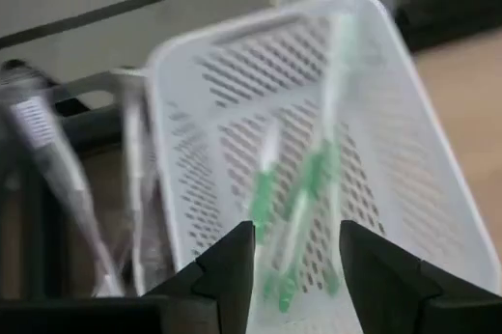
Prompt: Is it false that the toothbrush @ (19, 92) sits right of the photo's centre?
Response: yes

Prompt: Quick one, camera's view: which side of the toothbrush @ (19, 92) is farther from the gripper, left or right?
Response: left

